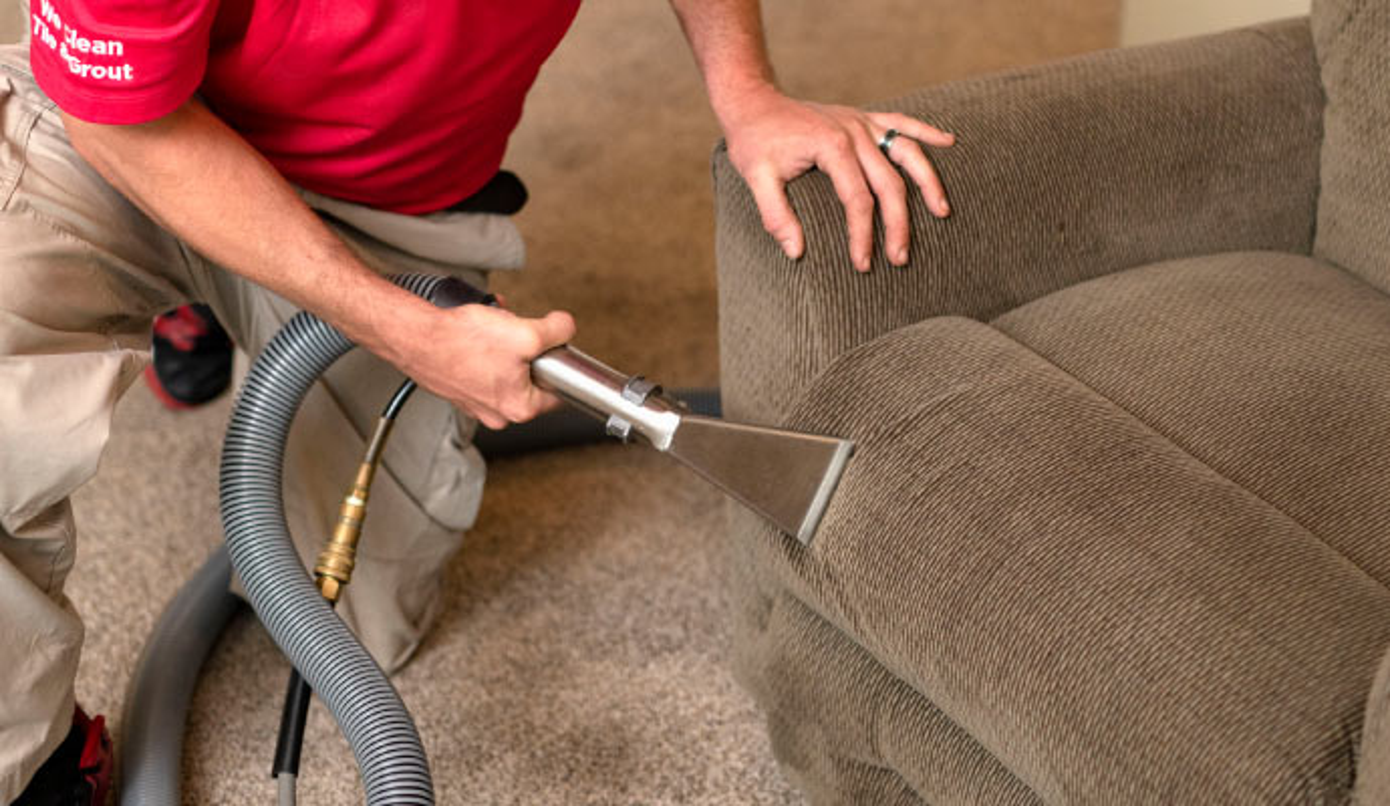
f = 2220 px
(1) The chair armrest at (x=1034, y=200) is how far from the brass hose fitting at (x=351, y=520)? I need it in m.
Solution: The actual distance between the brass hose fitting at (x=351, y=520) and the chair armrest at (x=1034, y=200) is close to 0.70 meters.
(2) Would the chair armrest at (x=1034, y=200) go between two walls 0.5 meters apart?
Solution: yep
(3) What depth would a depth sensor at the camera report for the chair armrest at (x=1034, y=200)? I need it in m.
Solution: The chair armrest at (x=1034, y=200) has a depth from the camera of 2.08 meters.
(4) wondering how long the upholstery cleaning wand at (x=696, y=438) is
I need it in m.
Solution: In real life, the upholstery cleaning wand at (x=696, y=438) is about 0.37 meters long.
